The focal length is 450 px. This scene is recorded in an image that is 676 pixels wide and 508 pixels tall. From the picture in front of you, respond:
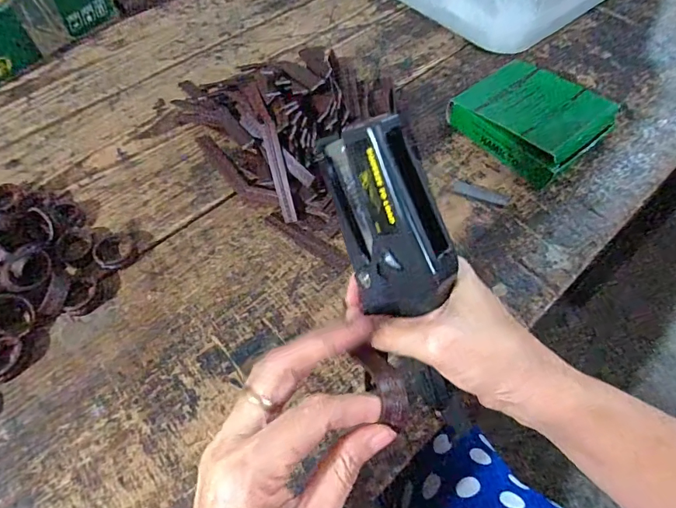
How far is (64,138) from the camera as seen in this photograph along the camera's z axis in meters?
0.484

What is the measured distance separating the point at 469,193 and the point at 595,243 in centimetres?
12.3

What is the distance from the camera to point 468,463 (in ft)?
1.520

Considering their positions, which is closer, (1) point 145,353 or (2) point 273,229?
(1) point 145,353

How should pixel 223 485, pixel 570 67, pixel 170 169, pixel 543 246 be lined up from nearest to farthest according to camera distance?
pixel 223 485, pixel 543 246, pixel 170 169, pixel 570 67

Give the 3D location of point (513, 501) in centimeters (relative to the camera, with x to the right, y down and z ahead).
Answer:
(16.8, 23.7, 43.0)

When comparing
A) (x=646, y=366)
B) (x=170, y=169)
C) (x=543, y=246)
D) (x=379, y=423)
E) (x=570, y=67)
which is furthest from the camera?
(x=646, y=366)

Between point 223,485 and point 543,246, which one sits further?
point 543,246

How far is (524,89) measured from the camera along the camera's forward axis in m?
0.475

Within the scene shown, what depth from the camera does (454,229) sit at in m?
0.419

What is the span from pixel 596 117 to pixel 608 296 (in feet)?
3.282

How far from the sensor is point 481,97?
0.468m

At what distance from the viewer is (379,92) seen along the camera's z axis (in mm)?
419

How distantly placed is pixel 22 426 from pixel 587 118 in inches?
21.72

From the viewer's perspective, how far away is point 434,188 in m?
0.445

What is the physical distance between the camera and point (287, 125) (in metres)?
0.398

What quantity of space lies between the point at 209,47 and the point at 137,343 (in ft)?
1.300

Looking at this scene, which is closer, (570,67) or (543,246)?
(543,246)

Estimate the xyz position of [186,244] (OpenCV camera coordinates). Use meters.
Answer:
(-0.139, -0.009, 0.410)

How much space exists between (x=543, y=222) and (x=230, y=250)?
11.58 inches

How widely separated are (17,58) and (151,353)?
1.358 ft

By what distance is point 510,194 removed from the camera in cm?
43.5

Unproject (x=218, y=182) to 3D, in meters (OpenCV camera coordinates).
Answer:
(-0.119, -0.071, 0.446)
